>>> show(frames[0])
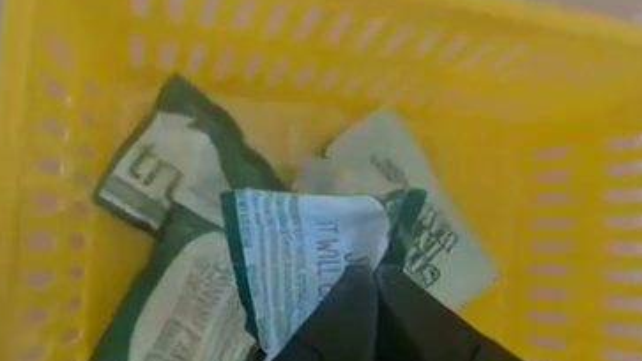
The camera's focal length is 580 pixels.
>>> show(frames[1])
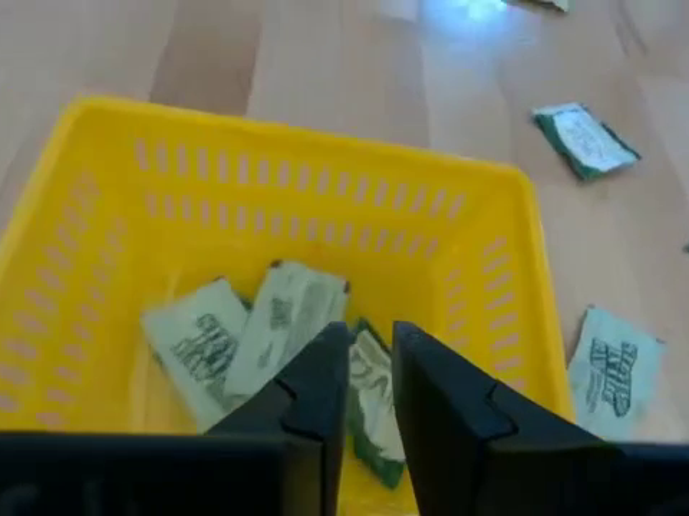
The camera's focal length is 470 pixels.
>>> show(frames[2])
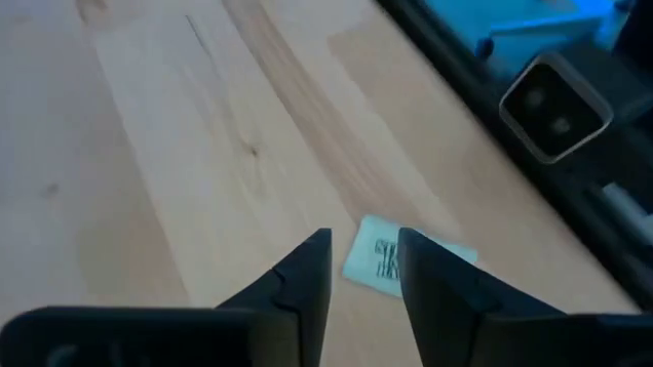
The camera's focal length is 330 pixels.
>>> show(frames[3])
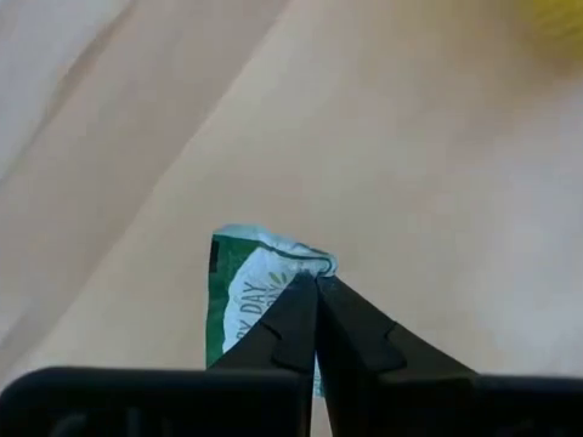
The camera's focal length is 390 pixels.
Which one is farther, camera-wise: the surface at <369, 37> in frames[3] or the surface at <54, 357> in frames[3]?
The surface at <369, 37> in frames[3].
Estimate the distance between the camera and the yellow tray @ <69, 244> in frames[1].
13.7 centimeters.
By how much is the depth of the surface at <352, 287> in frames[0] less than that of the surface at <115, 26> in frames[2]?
15.9 centimeters.
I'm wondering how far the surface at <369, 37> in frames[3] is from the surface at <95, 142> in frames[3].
12.1 centimeters.
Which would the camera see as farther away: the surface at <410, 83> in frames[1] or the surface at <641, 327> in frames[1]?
The surface at <410, 83> in frames[1].
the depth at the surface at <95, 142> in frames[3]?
14.6 centimeters.
